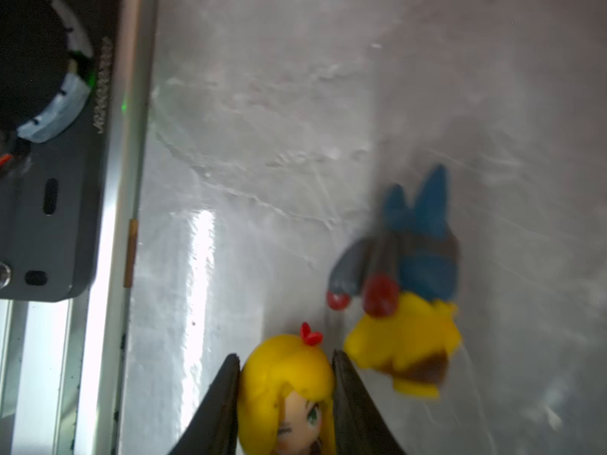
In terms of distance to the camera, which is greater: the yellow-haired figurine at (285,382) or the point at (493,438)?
point at (493,438)

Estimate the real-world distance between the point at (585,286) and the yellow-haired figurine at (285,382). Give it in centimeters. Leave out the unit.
14.7

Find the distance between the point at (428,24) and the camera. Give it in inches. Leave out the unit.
5.2

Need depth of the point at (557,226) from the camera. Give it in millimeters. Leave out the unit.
130

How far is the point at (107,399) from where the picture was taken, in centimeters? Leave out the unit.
11.7

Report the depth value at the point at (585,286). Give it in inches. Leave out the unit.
5.1

